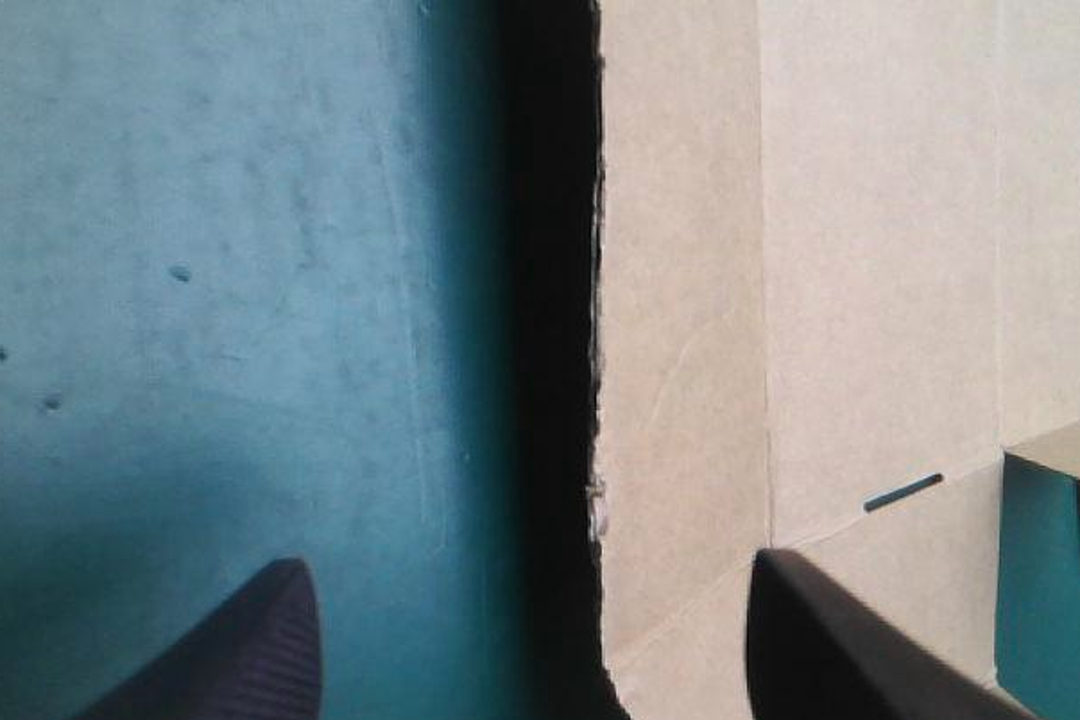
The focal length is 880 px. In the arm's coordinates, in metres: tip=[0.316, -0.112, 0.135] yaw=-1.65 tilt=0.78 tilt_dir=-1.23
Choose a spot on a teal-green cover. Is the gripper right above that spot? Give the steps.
Teal-green cover: at (196, 269)
Spot straight below the gripper: (299, 538)
Error right in the image ~ -0.017 m
Error up in the image ~ 0.051 m
Image right, in the arm's axes = (cos(yaw), sin(yaw)) = (cos(-1.65), sin(-1.65)) = (-0.079, -0.997)
Image up, in the arm's axes = (-sin(yaw), cos(yaw)) = (0.997, -0.079)
Move = error right * image right + error up * image up = -0.017 * (-0.079, -0.997) + 0.051 * (0.997, -0.079) = (0.052, 0.013) m
Target = tip + move = (0.316, -0.112) + (0.052, 0.013) = (0.368, -0.099) m
Length of the move = sqrt(0.052**2 + 0.013**2) = 0.054 m
Lined up (within 0.02 m)? 0.054 >= 0.02, so no
